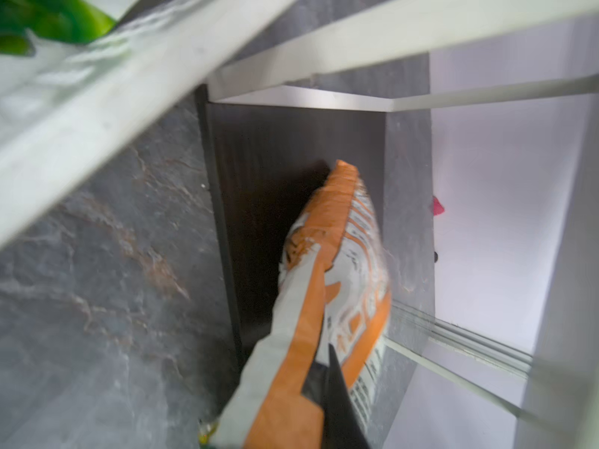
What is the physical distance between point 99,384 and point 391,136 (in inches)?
12.62

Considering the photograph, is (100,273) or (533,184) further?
(533,184)

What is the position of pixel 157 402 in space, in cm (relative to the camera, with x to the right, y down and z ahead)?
(-8.2, 9.6, 15.4)

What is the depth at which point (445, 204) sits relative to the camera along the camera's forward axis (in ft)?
1.50

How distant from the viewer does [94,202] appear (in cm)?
11.8

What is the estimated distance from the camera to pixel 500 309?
19.68 inches

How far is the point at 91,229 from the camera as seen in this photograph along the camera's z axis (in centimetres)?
11.9

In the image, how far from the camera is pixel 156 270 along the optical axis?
14.1cm

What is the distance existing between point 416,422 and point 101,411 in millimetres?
593

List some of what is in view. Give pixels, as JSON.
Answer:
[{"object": "orange-and-white fertilizer bag", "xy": [344, 249]}]

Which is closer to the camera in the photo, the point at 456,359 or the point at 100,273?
the point at 100,273

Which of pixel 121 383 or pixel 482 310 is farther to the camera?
pixel 482 310

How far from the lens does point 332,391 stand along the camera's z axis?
0.231ft

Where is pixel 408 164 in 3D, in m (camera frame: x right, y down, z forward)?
(0.157, -0.081, 0.350)

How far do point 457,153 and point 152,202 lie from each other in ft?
1.39

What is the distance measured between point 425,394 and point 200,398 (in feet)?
1.86

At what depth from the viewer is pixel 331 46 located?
75mm

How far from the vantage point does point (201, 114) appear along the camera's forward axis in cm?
14.1
